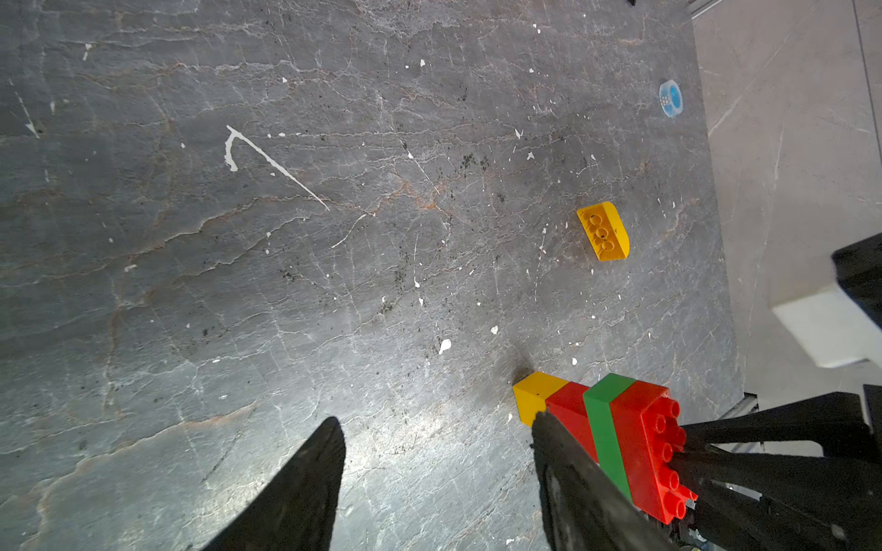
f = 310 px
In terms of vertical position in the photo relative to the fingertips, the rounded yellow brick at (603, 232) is further up.
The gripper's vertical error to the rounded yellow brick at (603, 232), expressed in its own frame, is 3.6 centimetres down.
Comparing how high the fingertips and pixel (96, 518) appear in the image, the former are higher.
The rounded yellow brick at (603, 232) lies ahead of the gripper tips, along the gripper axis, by 25.5 centimetres.
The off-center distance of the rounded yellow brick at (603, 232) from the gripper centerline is 18.1 centimetres right.
